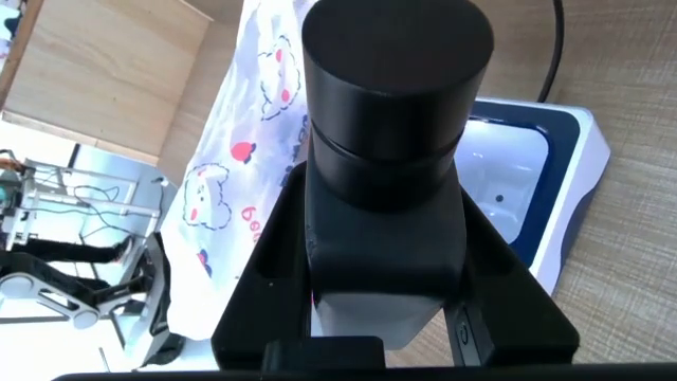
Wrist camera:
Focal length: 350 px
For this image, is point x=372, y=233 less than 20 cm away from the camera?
yes

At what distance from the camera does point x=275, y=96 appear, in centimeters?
38.8

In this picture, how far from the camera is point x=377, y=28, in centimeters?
5.8

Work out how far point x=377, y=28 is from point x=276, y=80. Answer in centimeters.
34.8

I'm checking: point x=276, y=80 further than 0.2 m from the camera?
yes

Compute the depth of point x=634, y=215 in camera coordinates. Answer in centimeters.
19.8

